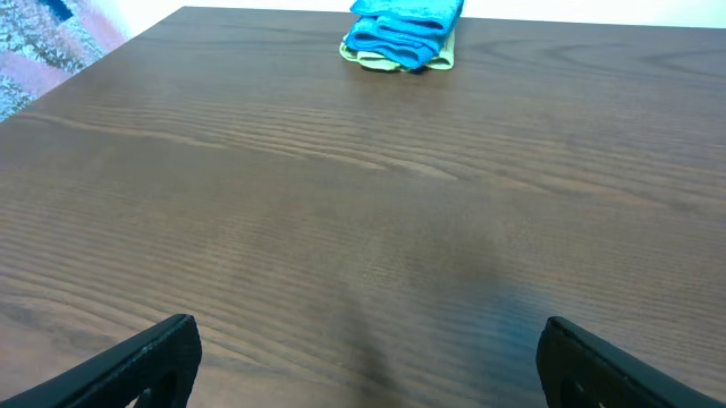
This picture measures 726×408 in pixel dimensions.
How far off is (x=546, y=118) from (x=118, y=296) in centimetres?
39.7

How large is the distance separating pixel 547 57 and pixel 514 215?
27.3cm

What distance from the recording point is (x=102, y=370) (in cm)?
6.4

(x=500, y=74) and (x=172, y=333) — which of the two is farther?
(x=500, y=74)

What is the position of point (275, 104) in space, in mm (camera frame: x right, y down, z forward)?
(-101, -111, 409)

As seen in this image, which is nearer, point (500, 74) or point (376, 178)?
point (376, 178)

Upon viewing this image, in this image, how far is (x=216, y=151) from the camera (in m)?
0.36

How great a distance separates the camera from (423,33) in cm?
40.8

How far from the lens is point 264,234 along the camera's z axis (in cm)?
28.4

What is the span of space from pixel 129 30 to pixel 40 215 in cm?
63.8

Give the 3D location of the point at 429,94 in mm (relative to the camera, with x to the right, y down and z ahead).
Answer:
(70, -121, 403)

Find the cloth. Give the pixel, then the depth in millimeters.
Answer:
(403, 28), 412 millimeters

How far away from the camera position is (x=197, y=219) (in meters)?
0.30

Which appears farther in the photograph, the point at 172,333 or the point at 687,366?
the point at 687,366

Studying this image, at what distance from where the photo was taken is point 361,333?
0.742 feet

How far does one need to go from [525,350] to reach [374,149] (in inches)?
8.23

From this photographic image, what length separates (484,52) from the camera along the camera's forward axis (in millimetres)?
462

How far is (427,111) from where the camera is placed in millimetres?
381
